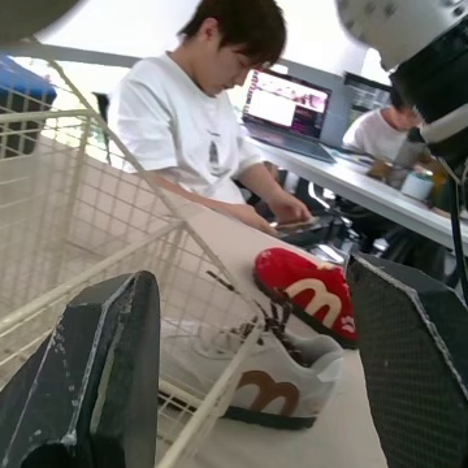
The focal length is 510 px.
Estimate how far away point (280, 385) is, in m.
0.388
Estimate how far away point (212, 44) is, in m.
1.044
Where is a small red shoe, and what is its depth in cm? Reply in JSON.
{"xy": [315, 287], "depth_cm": 55.0}
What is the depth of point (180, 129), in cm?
107.1
